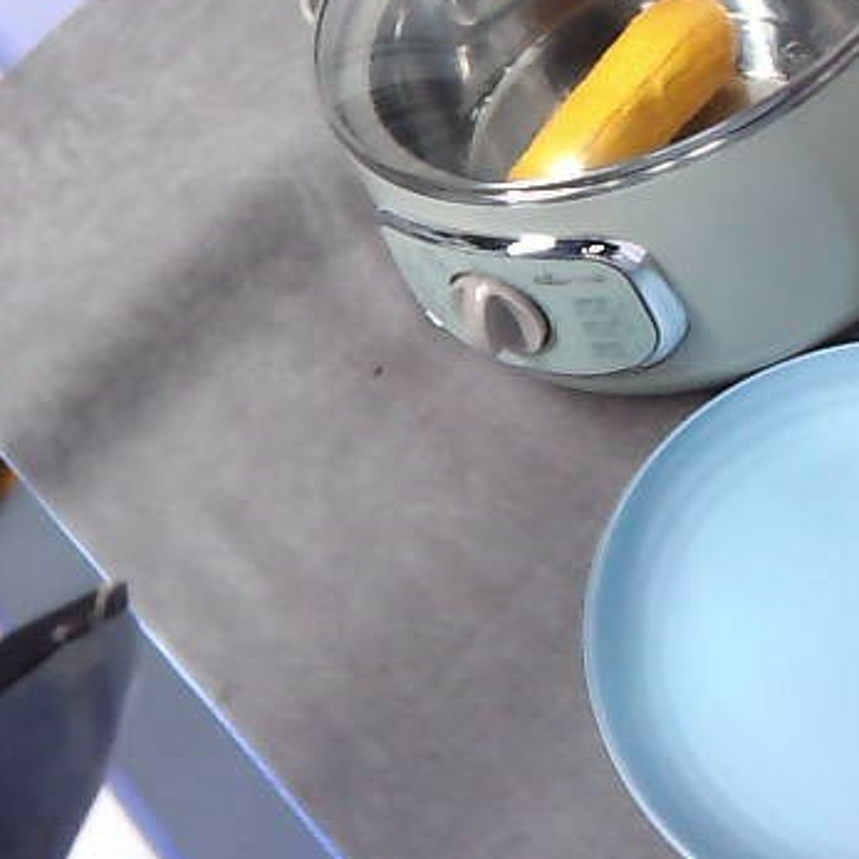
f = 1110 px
Prompt: How would the gripper need to translate, in its own coordinates, for its tips to touch the light-blue plate at (746, 649)?
A: 74 millimetres to the right, then 148 millimetres down, then 212 millimetres forward
B: 74 millimetres to the left, then 148 millimetres down, then 212 millimetres forward
C: 74 millimetres to the left, then 148 millimetres up, then 212 millimetres forward
D: 74 millimetres to the right, then 148 millimetres up, then 212 millimetres forward
Response: A

Prompt: How far forward is the corn at (674, 55), measured from the fingertips along where the gripper points?
A: 218 millimetres
B: 532 millimetres
C: 341 millimetres
Response: C

Prompt: How far up or down in the gripper frame must the TCP shift to be aligned with the corn at (674, 55)?
A: 39 millimetres up
B: 39 millimetres down
Response: A

Prompt: For alignment with the corn at (674, 55), is a rightward move of the end effector required?
A: Yes
B: No
Response: A

